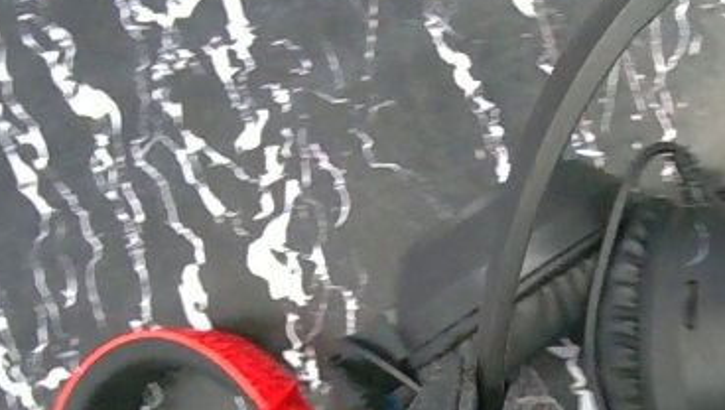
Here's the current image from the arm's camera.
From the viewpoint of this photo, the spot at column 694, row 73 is 0.322 meters away.
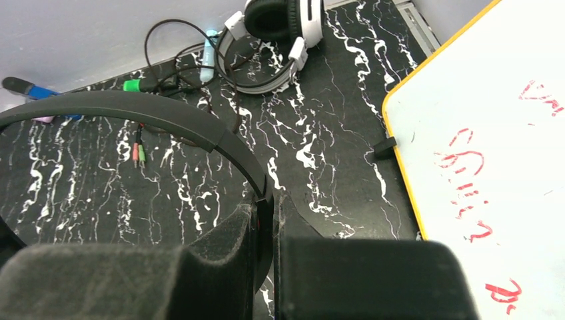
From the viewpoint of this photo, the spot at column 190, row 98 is 0.522 meters away.
